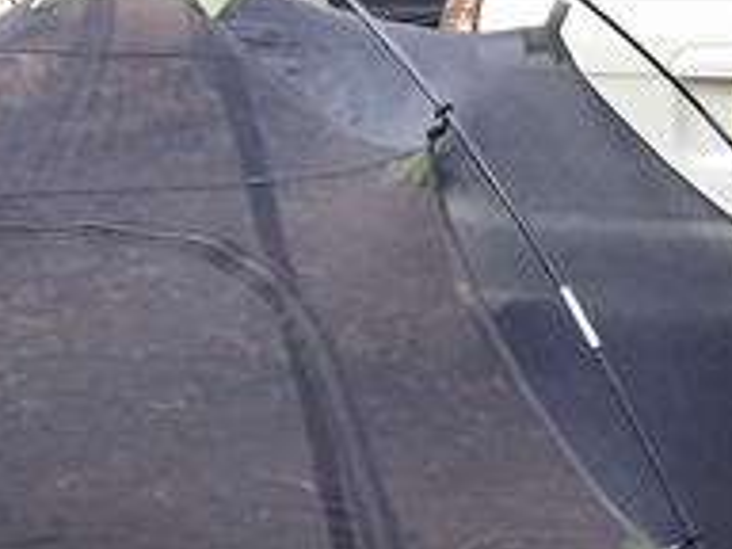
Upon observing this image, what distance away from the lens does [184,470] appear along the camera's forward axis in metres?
3.12

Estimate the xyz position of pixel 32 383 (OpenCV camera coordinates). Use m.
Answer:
(-0.45, 0.15, 3.14)

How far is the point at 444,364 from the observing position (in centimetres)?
281

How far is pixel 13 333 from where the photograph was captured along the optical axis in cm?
314

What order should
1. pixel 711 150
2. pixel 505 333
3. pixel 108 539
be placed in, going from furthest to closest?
pixel 711 150 > pixel 108 539 > pixel 505 333

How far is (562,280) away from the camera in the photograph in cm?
281

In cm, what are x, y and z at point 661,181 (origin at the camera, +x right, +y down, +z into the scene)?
(44, -14, 337)

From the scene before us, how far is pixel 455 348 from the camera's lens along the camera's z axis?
2.80 metres

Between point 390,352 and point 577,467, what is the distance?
313 mm

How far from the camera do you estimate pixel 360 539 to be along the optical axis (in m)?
2.93

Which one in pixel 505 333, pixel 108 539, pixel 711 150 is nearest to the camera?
pixel 505 333

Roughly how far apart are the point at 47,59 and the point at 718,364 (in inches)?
39.9

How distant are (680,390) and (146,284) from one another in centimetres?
73

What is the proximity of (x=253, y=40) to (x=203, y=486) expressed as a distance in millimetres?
611

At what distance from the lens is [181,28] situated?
311cm

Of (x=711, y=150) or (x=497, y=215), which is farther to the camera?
(x=711, y=150)

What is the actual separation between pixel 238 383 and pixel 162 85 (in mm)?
414

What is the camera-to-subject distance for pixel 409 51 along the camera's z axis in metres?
3.17

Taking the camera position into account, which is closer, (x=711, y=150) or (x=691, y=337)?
(x=691, y=337)

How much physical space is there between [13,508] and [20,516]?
2cm

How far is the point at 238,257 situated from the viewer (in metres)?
3.01

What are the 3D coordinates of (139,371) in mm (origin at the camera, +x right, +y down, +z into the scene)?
(-305, 132, 3117)
